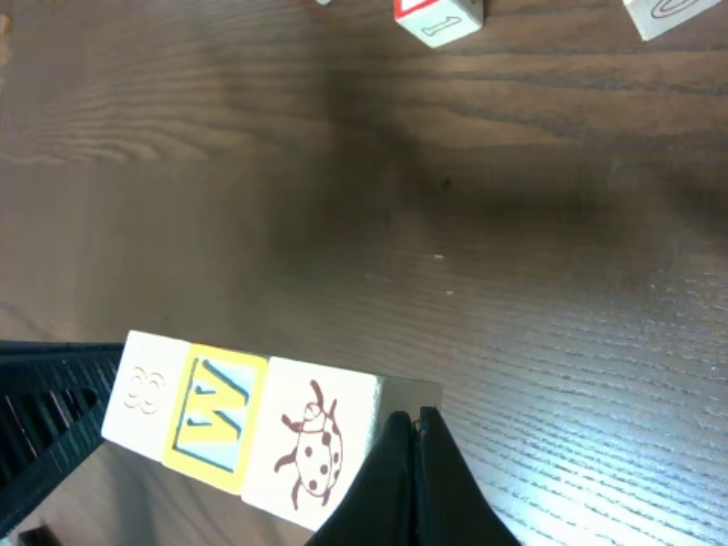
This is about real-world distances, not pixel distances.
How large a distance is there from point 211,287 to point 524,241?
0.766 ft

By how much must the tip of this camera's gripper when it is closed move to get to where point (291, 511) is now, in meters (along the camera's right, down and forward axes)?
(-0.021, 0.013, 0.003)

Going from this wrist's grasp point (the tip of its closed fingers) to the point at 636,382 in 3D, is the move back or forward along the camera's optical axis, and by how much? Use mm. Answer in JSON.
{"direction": "forward", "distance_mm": 74}

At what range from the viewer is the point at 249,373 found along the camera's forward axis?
0.371ft

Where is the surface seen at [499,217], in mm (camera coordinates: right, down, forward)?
(59, -24, 209)

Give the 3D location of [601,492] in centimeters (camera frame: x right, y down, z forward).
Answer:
(8.8, 8.1, 17.5)

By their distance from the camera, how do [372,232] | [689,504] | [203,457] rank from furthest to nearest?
[372,232] → [689,504] → [203,457]

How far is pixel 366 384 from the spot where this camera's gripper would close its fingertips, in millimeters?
15

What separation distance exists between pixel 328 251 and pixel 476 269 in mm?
95

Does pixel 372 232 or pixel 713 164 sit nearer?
pixel 713 164

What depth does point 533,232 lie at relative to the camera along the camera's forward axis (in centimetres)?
19.8

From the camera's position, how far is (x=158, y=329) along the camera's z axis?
40.2 centimetres

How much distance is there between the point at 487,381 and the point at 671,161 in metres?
0.111

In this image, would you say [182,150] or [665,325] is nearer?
[665,325]

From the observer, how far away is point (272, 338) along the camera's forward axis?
0.307 meters

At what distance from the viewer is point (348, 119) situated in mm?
275

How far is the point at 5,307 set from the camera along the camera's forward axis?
0.679 metres

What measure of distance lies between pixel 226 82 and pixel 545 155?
254mm

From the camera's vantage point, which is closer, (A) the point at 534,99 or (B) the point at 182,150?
(A) the point at 534,99

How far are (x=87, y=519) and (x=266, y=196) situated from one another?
14.60 inches

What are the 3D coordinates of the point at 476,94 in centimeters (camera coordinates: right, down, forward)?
(5.2, -8.1, 22.0)

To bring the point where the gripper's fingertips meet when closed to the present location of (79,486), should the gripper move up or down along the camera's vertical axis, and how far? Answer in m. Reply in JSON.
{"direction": "down", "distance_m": 0.170}

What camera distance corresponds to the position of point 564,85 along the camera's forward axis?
0.193 metres

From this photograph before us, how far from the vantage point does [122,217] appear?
1.508 feet

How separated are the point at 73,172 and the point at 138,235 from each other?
7.11 inches

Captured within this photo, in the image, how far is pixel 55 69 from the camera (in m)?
0.613

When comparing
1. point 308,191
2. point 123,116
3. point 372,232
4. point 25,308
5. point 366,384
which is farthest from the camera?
point 25,308
